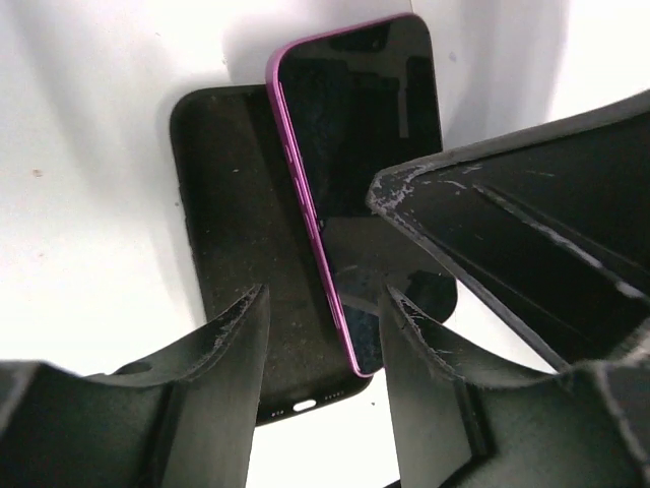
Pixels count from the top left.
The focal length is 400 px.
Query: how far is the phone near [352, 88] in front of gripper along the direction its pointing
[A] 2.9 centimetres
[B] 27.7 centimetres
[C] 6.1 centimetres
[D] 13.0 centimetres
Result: C
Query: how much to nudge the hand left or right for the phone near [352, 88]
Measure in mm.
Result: Right: 13 millimetres.
